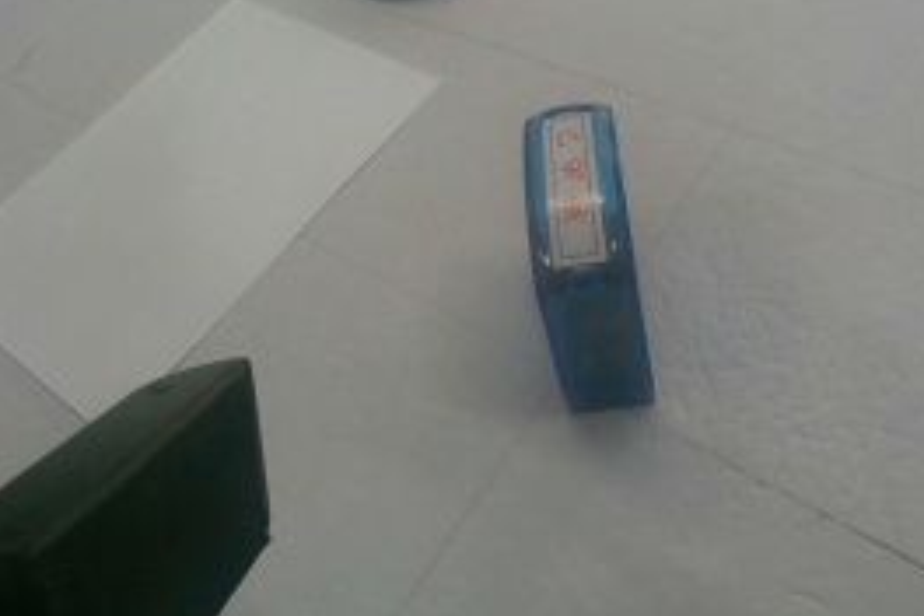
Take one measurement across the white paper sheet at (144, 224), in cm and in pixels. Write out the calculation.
True span ≈ 14.5 cm
Edge pixels: (15, 353), (332, 37)
Span in the image = √((332 − 15)² + (353 − 37)²) = 448 px
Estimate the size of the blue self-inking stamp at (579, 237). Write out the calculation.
True span ≈ 6.9 cm
Edge pixels: (560, 106), (605, 408)
Span in the image = √((605 − 560)² + (408 − 106)²) = 305 px
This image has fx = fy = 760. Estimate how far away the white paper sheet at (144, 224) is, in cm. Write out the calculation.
Distance from the camera = focal length × true span ÷ span in the image = 760 × 14.5 ÷ 448 = 24.6 cm
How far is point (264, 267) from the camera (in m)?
0.225
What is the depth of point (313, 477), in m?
0.190
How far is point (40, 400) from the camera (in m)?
0.215
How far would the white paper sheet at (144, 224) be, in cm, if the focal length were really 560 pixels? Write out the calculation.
Distance from the camera = focal length × true span ÷ span in the image = 560 × 14.5 ÷ 448 = 18.1 cm
